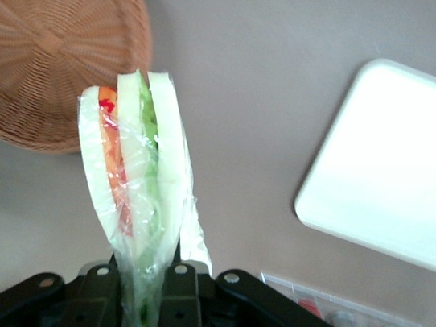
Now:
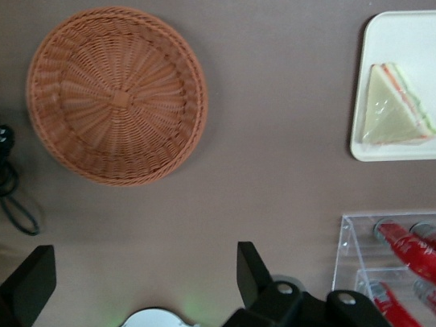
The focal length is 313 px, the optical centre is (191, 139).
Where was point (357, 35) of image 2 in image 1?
[348, 74]
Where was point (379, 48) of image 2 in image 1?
[367, 102]
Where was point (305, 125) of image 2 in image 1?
[254, 157]
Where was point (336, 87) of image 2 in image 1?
[304, 128]
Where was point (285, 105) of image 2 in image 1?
[239, 126]
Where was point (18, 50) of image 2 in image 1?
out of view
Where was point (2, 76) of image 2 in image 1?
out of view
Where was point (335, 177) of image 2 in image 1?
[268, 229]
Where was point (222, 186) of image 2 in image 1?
hidden
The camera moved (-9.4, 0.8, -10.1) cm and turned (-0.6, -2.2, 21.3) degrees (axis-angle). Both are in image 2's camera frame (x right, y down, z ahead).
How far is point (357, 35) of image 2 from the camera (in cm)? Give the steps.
Same point in image 1: (348, 74)
Lens distortion: small
Without the rotation = (348, 74) rotated by (0.6, 2.2, -21.3) degrees = (328, 13)
Shift in x = 328 − 357 = -29 px
Pixels from centre = 328 − 191 = 137 px
Depth = (focal length × move right − pixels from centre × move ahead) / shift = (313 × (-9.4) − 137 × (-10.1)) / (-29) = (-2942.2 − (-1383.7)) / (-29) = -1558.5 / (-29) = 53.7 cm
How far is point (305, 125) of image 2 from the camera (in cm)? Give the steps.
Same point in image 1: (254, 157)
Lens distortion: small
Without the rotation = (254, 157) rotated by (0.6, 2.2, -21.3) degrees = (268, 127)
Shift in x = 268 − 305 = -37 px
Pixels from centre = 268 − 191 = 77 px
Depth = (focal length × move right − pixels from centre × move ahead) / shift = (313 × (-9.4) − 77 × (-10.1)) / (-37) = (-2942.2 − (-777.7)) / (-37) = -2164.5 / (-37) = 58.5 cm
